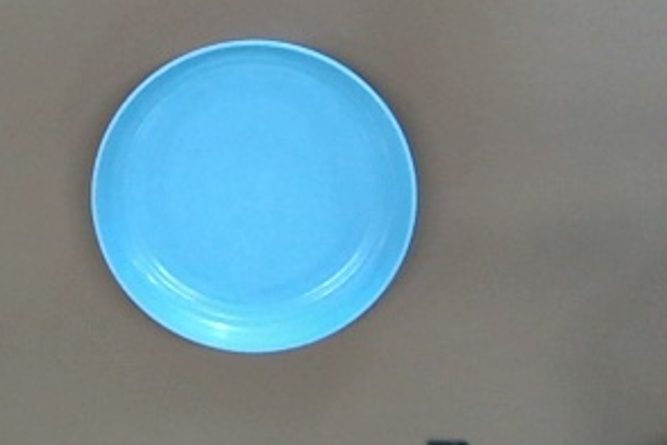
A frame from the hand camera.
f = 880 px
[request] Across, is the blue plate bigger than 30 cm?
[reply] No.
